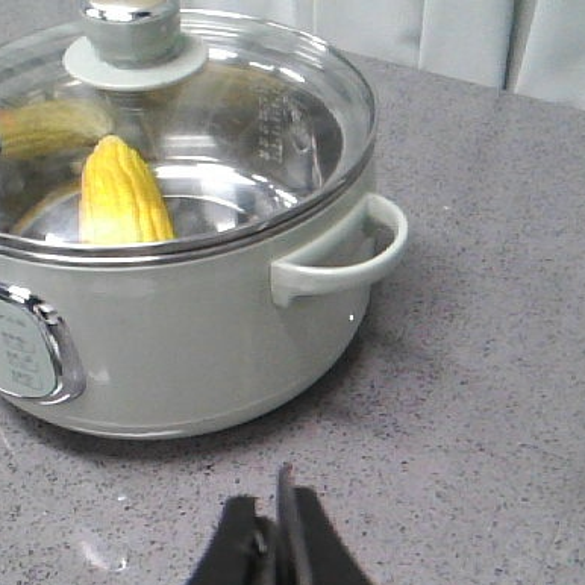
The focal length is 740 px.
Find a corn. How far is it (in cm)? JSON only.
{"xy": [123, 211], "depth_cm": 39.8}
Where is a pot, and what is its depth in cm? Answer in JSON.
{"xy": [188, 334], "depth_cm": 33.1}
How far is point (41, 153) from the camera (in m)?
0.43
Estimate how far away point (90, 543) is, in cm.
36.5
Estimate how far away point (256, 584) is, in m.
0.09
